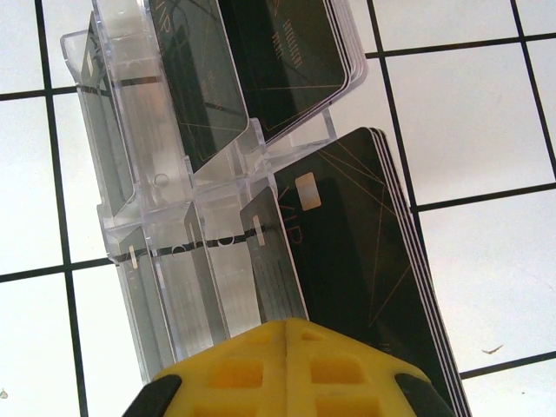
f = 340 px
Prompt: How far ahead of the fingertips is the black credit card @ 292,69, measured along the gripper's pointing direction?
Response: Roughly 46 millimetres.

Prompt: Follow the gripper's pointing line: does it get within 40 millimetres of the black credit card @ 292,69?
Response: No

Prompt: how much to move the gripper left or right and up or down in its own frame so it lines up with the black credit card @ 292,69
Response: Right 2 millimetres, then up 64 millimetres.

